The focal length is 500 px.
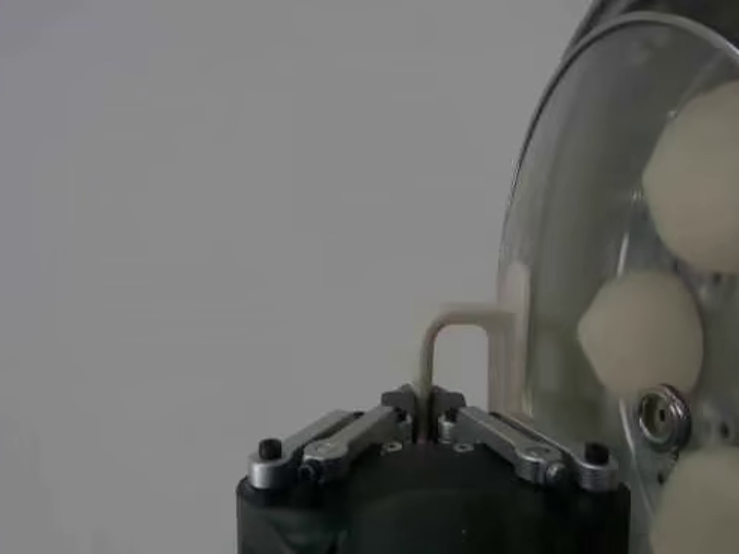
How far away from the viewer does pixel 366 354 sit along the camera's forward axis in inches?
22.05

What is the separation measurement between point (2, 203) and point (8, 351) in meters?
0.16

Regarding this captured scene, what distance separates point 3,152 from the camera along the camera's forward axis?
0.56 metres

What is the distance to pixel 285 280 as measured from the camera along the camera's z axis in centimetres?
56.1

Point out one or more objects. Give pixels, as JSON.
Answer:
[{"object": "glass lid", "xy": [571, 288]}]

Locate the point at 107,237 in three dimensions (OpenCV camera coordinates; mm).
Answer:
(-291, -44, 563)

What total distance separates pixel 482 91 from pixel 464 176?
0.10m

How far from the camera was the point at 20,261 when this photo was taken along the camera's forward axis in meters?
0.56

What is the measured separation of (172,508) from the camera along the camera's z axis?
56.2 centimetres

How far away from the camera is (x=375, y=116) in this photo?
1.863 ft

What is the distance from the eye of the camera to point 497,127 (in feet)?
1.88

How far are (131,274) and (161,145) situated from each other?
0.487 ft

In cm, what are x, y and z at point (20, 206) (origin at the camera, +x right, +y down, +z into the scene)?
(-38.7, -7.8, 56.3)

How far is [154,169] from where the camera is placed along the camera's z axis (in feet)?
1.85

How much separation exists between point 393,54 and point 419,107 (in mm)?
68
